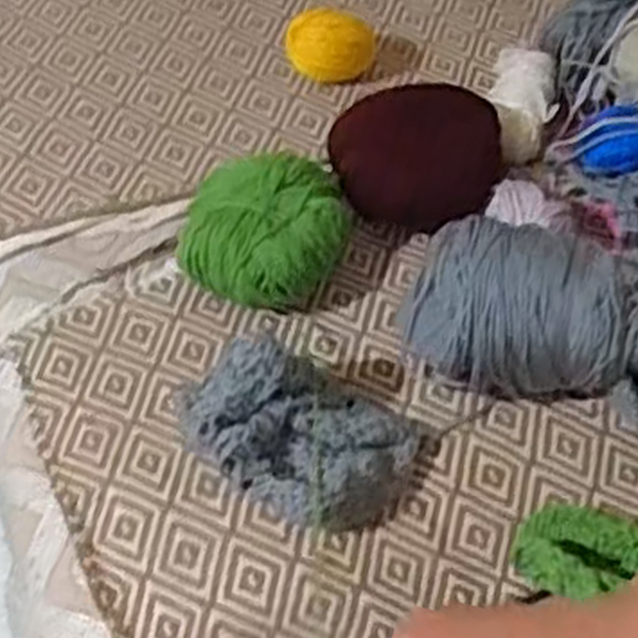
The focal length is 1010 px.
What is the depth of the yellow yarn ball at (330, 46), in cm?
71.3
